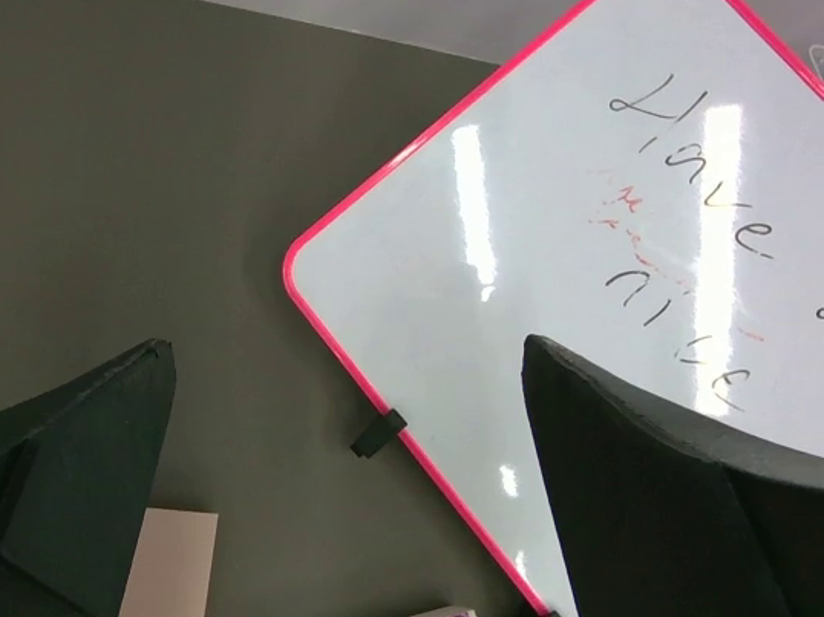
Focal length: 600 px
Along the approach direction, how far must the gripper still advance to reach the whiteboard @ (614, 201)?
6.5 inches
Could you work out how far sideways the hand has to go to line up with the whiteboard?
5.9 inches right
